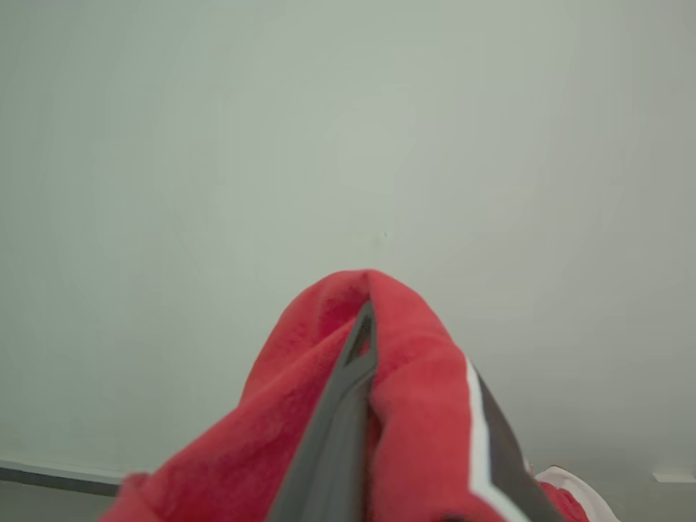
closer one? the surface at 150,456 / the surface at 515,90
Tell me briefly.
The surface at 515,90 is nearer the lens.
If I'm looking through this camera, how far away is the surface at 213,35? Tell me briefly.
Estimated at 581 millimetres.
Work out whether the surface at 251,334 or the surface at 371,95 is the more distant one. Tell me briefly.
the surface at 251,334
What is the distance between the camera and the surface at 556,331? Tell me briefly.
Around 528 millimetres.
Let me know the depth of the surface at 340,207. Tell me briefly.
The surface at 340,207 sits about 580 millimetres away.
Determine the distance from the surface at 340,207 to the surface at 213,35. Tell me briefly.
Looks like 321 millimetres.
